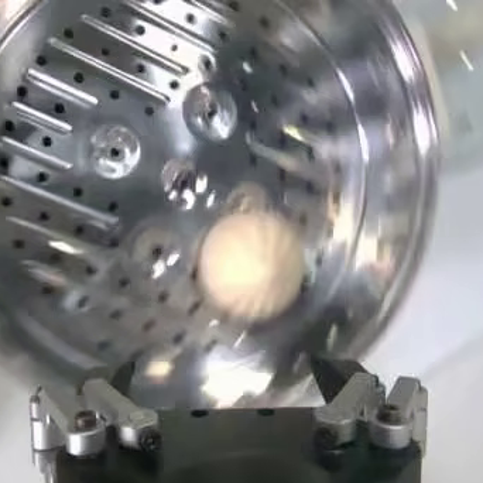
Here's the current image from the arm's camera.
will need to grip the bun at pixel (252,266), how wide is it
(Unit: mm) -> Around 72 mm across.
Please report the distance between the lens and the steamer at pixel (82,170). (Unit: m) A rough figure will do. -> It's 0.31 m away.
